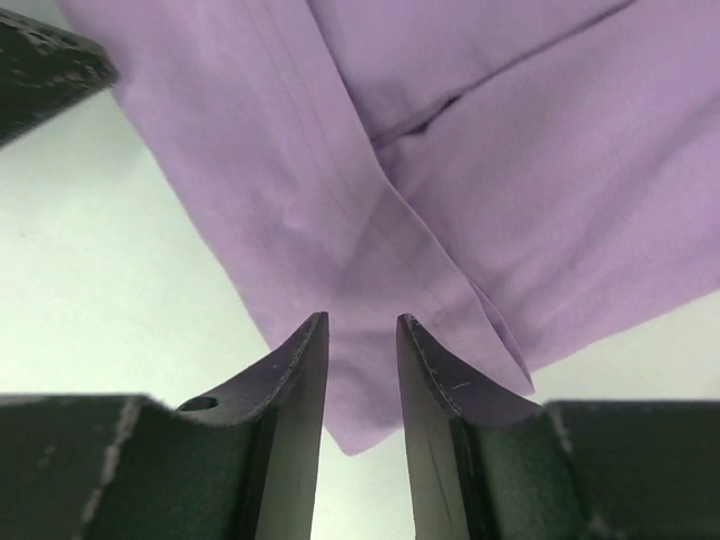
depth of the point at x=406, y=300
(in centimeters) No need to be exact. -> approx. 18 cm
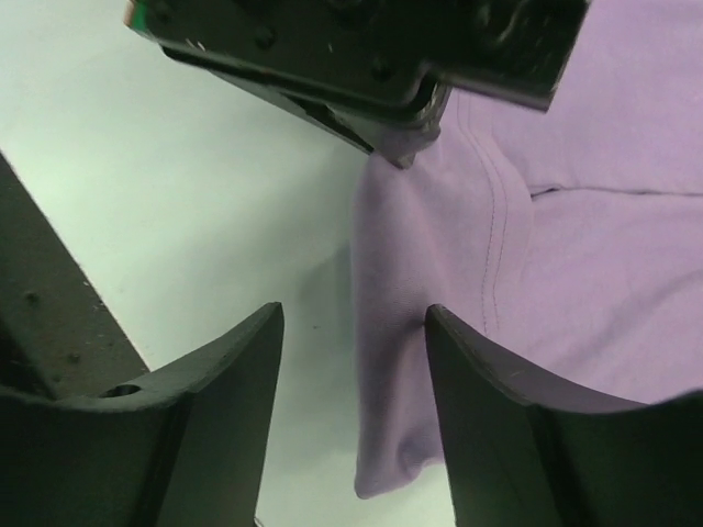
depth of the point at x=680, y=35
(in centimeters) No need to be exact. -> approx. 24 cm
